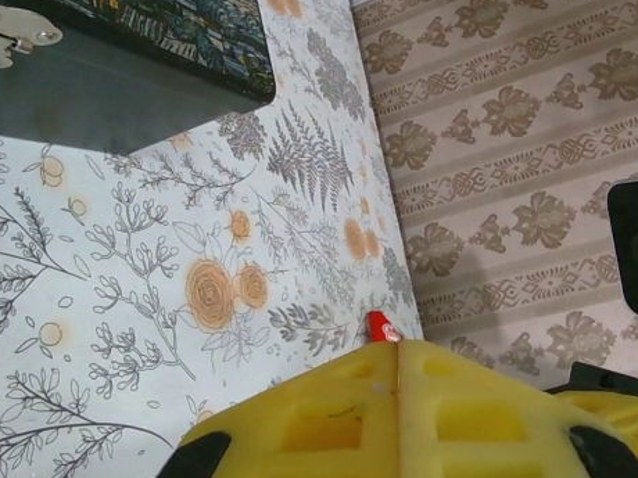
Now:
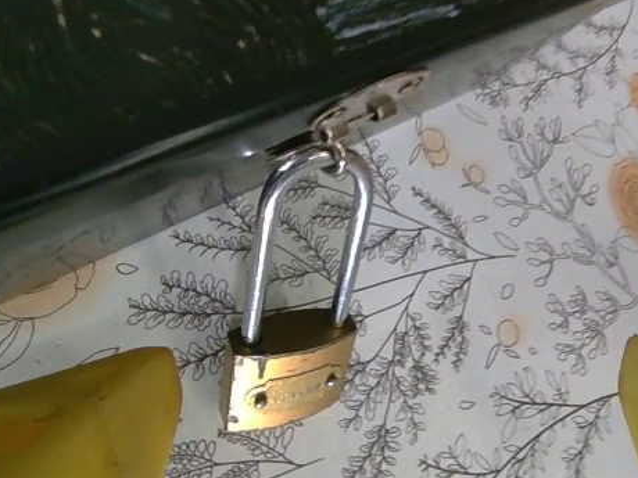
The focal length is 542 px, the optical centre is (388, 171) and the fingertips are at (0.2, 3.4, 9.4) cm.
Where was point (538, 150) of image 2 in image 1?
[140, 218]
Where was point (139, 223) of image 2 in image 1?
out of view
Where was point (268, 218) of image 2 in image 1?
out of view
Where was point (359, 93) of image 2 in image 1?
[12, 9]
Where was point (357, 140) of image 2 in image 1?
out of view
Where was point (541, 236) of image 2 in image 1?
[115, 277]
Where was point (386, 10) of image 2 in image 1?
out of view
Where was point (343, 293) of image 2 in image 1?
out of view
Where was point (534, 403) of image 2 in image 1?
[48, 401]
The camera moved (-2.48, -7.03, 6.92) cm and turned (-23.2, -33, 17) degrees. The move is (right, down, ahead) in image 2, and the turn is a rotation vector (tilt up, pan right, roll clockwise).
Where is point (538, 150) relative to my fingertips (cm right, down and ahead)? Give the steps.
In image 1: (140, 218)
Lens distortion: small
Corrected for the turn = (140, 218) rotated by (23.2, 33, -17) degrees = (455, 17)
Disparity in y = 17 - 150 = -133 px
Pixels from centre = 17 - 171 = -154 px
Depth = (focal length × move down - pixels from centre × move ahead) / disparity = (542 × (-7.03) - (-154) × 6.92) / (-133) = (-3810.26 - (-1065.68)) / (-133) = -2744.58 / (-133) = 20.6 cm
Right of the camera = (x - centre x) × depth / focal length = (538 - 388) × 20.6 / 542 = 5.7 cm
Down from the camera = (y - centre y) × depth / focal length = (150 - 171) × 20.6 / 542 = -0.8 cm
Offset = (right, down, depth) - fingertips = (5.7, -0.8, 20.6) - (0.2, 3.4, 9.4) = (5.5, -4.2, 11.2) cm
If I closed now, would that point be between the fingertips? no
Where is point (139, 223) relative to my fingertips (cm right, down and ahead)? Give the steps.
In image 1: out of view, so can't triangulate
Depth by eye ≈ 10.2 cm
Right of the camera = (x - centre x) × depth / focal length = (139 - 388) × 10.2 / 542 = -4.7 cm
Down from the camera = (y - centre y) × depth / focal length = (223 - 171) × 10.2 / 542 = 1.0 cm
Offset = (right, down, depth) - fingertips = (-4.7, 1.0, 10.2) - (0.2, 3.4, 9.4) = (-4.9, -2.4, 0.8) cm
If I closed now, would that point be between the fingertips? no
